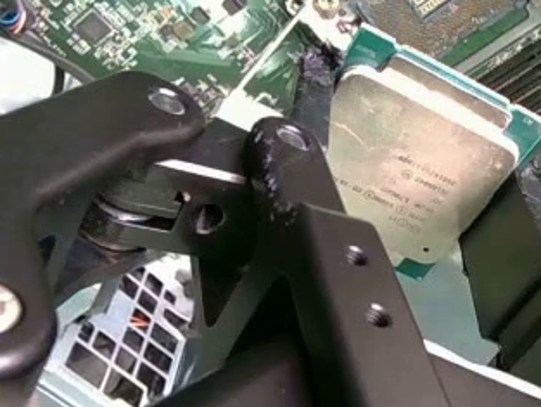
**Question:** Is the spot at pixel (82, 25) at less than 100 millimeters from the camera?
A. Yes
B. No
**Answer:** B. No

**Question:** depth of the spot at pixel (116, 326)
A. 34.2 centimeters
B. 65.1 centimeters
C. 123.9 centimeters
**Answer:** A. 34.2 centimeters

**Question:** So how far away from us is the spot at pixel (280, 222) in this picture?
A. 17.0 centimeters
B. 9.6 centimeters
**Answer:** B. 9.6 centimeters

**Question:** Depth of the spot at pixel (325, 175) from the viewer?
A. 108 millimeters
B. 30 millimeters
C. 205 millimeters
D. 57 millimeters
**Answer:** A. 108 millimeters

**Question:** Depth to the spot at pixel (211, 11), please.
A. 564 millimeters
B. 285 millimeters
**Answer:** B. 285 millimeters

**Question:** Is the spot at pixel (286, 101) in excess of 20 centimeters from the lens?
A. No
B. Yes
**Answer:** B. Yes

